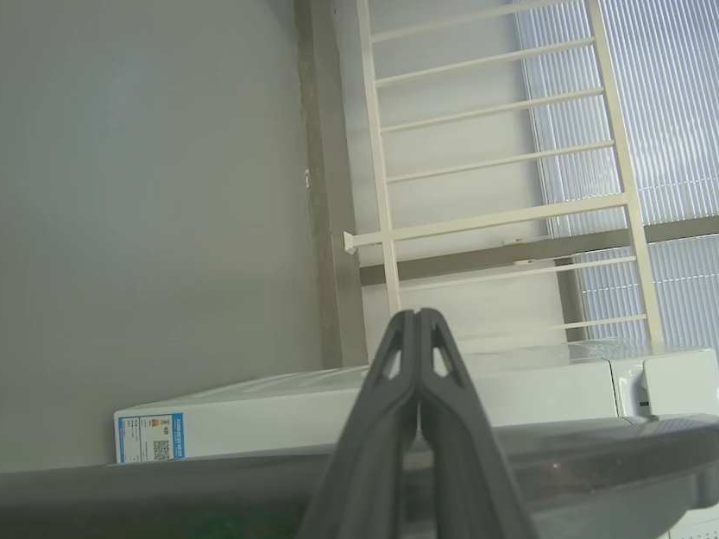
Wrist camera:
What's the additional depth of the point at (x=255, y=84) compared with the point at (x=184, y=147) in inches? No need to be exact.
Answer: Around 10 inches
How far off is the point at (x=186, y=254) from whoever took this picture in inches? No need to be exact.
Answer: Around 32 inches
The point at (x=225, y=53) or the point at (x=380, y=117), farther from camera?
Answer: The point at (x=380, y=117)
